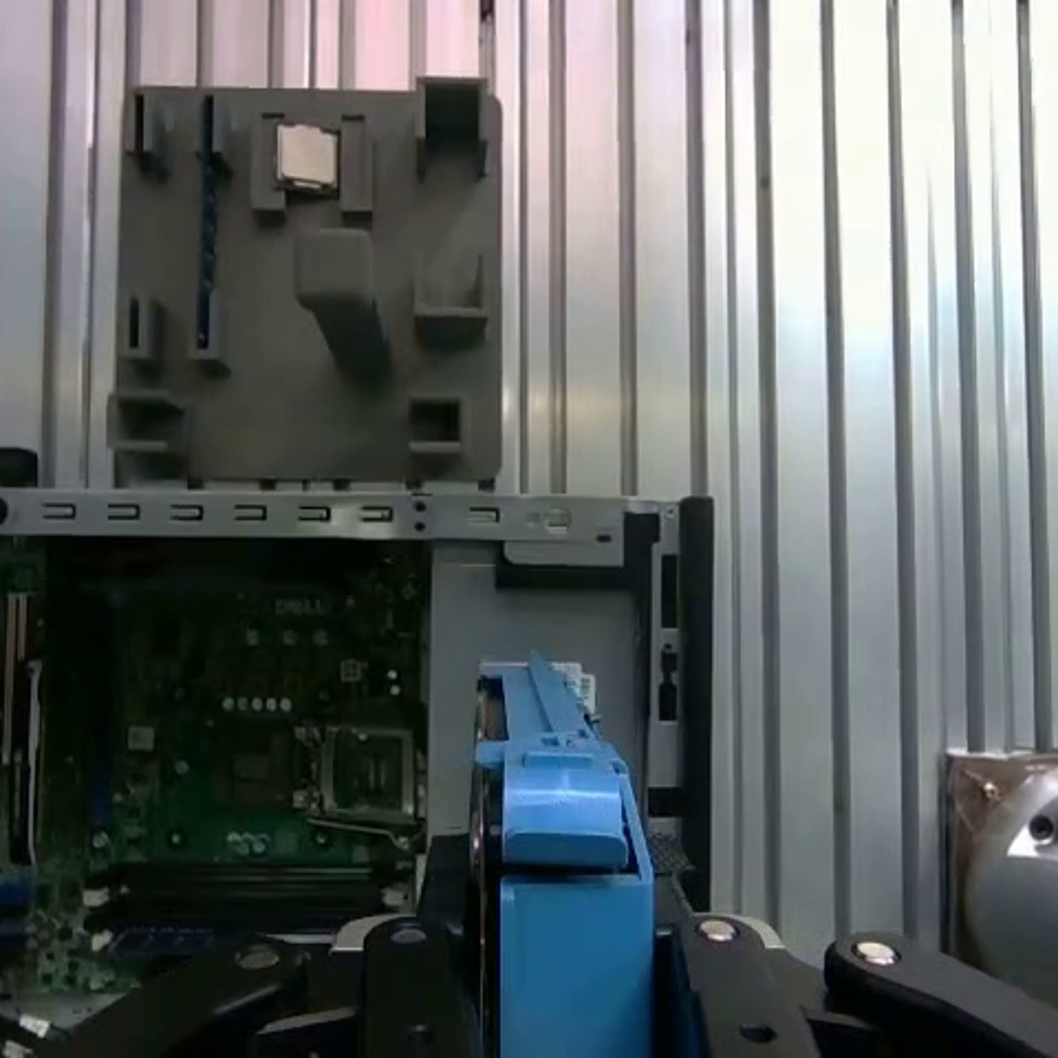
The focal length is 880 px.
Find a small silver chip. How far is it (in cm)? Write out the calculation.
Pixel: (307, 153)
Opposite edges: (276, 157), (338, 157)
Size in pixels = 338 - 276 = 62 px
Real size ≈ 3.3 cm
Distance = focal length × real size / size in pixels = 880 × 3.3 / 62 = 46.8 cm
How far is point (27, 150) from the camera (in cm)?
48.3
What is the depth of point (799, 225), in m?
0.504
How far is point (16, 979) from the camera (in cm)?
43.8
